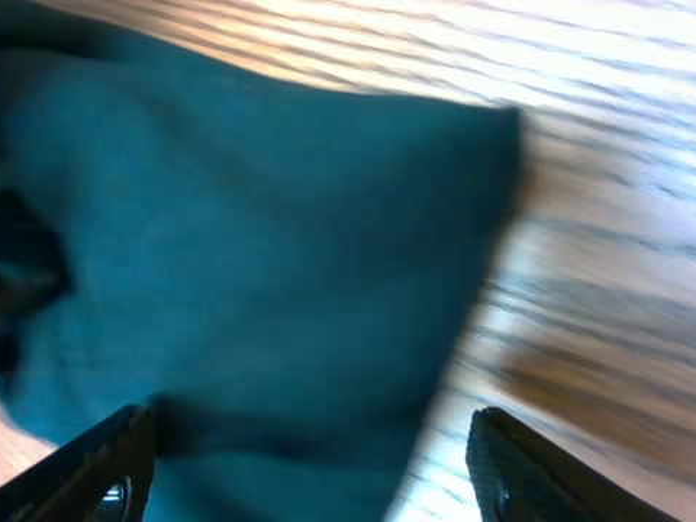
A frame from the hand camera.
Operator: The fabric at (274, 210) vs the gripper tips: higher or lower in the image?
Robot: Higher.
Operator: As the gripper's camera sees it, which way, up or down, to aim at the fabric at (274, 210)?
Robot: Up.
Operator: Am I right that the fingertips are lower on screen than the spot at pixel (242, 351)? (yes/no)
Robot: Yes.
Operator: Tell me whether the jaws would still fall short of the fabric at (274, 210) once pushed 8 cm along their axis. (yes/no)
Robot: No.
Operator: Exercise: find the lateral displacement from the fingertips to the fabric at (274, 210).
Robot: Left 1.0 cm.
